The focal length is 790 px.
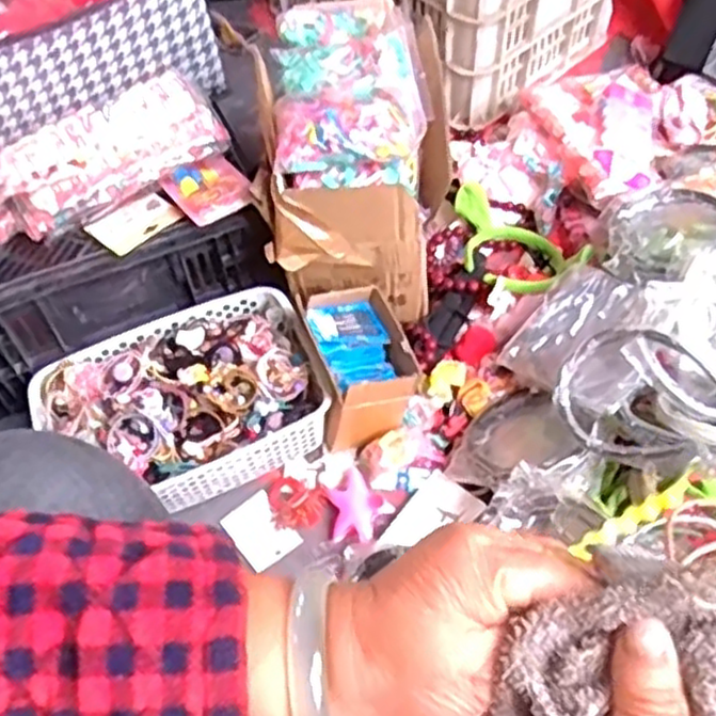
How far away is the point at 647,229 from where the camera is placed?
0.911 meters

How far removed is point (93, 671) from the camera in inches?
10.40

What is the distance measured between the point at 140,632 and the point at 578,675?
0.146 m

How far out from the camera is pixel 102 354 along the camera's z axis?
892 millimetres

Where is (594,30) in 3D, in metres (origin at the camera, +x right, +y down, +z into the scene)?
(0.378, -0.523, 1.258)

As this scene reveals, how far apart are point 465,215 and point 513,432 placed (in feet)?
1.086

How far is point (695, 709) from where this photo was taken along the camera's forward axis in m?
0.250

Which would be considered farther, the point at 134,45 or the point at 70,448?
the point at 134,45

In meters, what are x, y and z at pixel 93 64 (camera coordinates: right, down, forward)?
(-0.279, -0.309, 0.830)

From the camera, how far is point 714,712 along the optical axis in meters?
0.248

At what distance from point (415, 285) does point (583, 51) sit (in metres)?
0.638

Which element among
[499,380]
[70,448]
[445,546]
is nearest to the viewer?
[445,546]

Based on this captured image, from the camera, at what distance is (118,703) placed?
0.867 ft

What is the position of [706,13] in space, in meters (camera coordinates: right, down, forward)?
(0.509, -0.503, 1.150)

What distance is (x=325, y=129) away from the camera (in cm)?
76.2

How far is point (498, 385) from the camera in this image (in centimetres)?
91.1

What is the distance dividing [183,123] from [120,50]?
0.104m

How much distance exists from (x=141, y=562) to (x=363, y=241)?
0.571 meters

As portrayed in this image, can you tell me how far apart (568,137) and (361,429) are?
494 millimetres

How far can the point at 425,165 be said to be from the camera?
2.667ft

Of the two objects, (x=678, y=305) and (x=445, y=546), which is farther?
(x=678, y=305)

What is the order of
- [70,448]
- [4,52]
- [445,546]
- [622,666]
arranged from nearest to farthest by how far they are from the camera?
1. [622,666]
2. [445,546]
3. [70,448]
4. [4,52]

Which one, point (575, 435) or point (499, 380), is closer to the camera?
point (575, 435)
